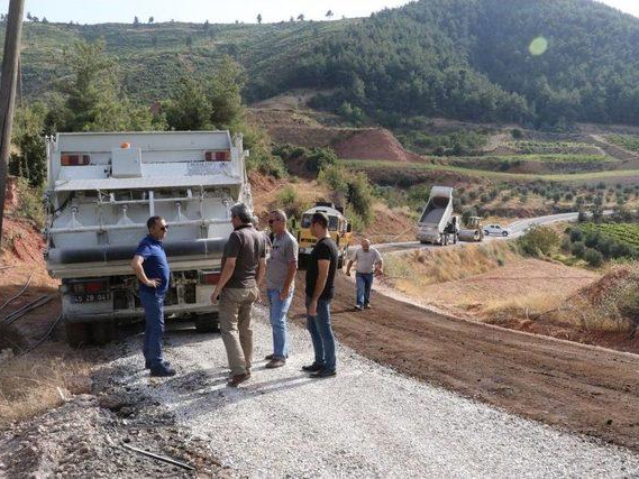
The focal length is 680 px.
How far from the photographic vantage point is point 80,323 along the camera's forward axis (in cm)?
992

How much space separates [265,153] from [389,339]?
37661mm

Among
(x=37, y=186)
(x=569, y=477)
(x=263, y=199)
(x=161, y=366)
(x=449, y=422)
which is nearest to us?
(x=569, y=477)

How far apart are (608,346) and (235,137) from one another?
24.0 feet

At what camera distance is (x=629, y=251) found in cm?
4586

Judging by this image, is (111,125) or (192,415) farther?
(111,125)

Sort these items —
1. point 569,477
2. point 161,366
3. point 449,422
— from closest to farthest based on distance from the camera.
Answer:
point 569,477
point 449,422
point 161,366

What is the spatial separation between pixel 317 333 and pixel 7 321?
745cm

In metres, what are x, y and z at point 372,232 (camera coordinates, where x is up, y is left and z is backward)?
(0.44, -3.47, -44.93)

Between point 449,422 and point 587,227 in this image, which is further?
point 587,227

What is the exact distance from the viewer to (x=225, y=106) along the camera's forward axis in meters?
40.0

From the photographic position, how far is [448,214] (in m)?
41.1

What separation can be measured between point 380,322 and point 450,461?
7.46m

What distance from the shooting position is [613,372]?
869 centimetres

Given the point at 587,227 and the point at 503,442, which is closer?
the point at 503,442

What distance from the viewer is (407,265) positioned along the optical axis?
32.5 metres

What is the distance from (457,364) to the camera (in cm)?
924

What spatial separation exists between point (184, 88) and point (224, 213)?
3015cm

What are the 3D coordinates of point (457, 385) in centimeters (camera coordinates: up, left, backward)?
(-174, -164, -811)

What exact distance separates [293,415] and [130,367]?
2899 mm

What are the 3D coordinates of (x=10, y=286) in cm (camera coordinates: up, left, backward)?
(-108, 710, -1590)

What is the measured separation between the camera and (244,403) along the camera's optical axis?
708 cm

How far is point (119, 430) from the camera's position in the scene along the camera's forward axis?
21.3ft
